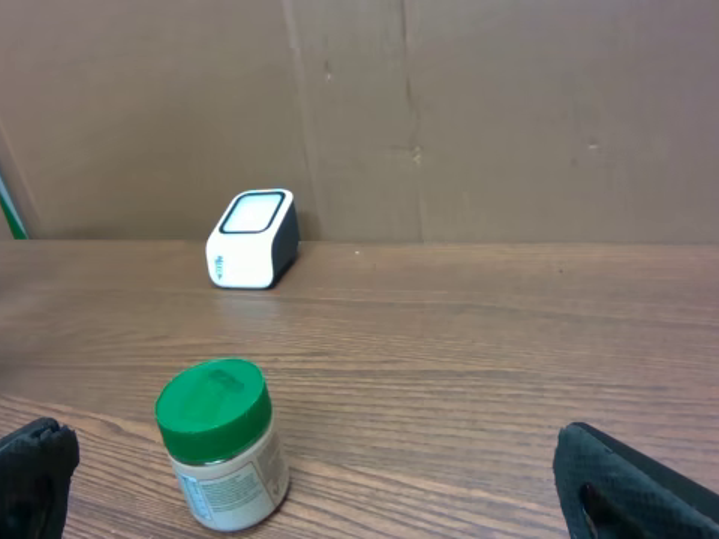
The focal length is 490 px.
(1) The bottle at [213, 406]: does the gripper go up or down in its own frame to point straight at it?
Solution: down
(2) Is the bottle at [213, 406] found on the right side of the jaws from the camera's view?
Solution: No
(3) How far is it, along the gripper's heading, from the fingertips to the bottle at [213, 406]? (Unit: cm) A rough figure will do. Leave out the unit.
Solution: 14
